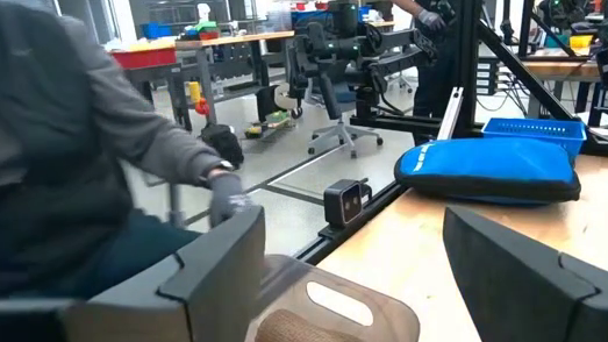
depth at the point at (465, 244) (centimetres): 9
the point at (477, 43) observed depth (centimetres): 70
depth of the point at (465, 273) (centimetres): 9
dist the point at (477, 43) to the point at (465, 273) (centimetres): 73
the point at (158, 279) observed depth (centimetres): 7
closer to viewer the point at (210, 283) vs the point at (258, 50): point at (210, 283)
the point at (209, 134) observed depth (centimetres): 317
